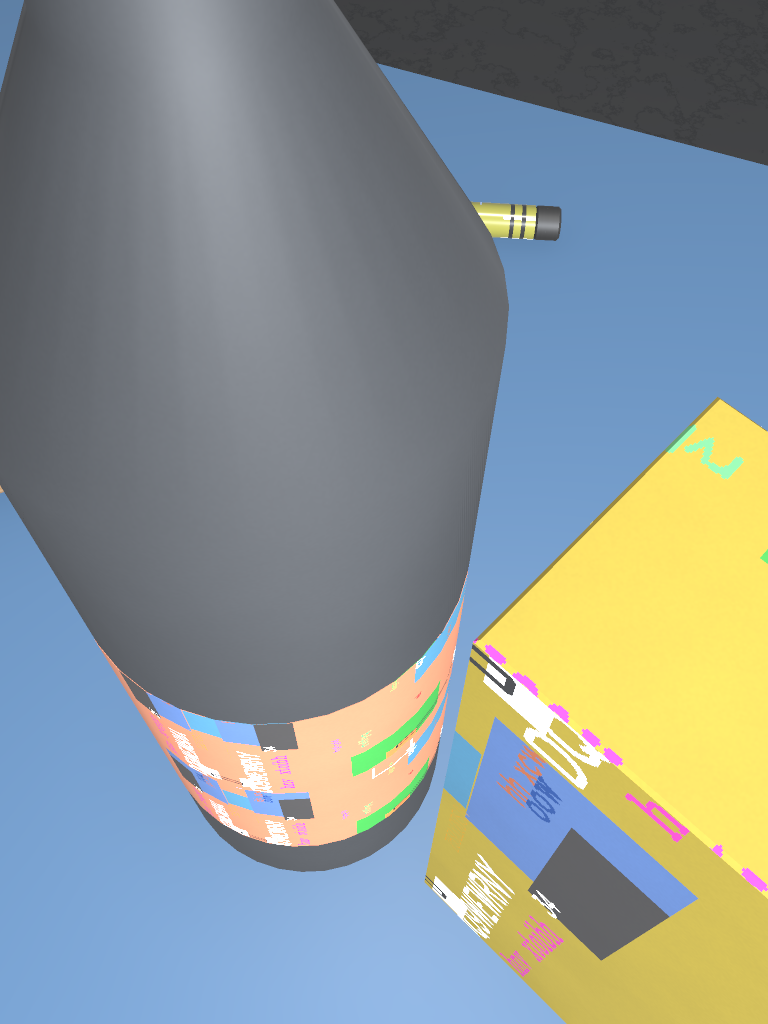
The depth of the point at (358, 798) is 278 millimeters.
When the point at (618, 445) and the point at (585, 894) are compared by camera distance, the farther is the point at (618, 445).
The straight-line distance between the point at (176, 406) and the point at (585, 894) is 138 millimeters.
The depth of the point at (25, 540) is 406 millimeters.
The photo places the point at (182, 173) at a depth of 116 millimeters.
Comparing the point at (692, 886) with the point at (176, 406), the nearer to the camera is the point at (176, 406).
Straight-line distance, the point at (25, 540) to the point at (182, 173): 316 millimeters.
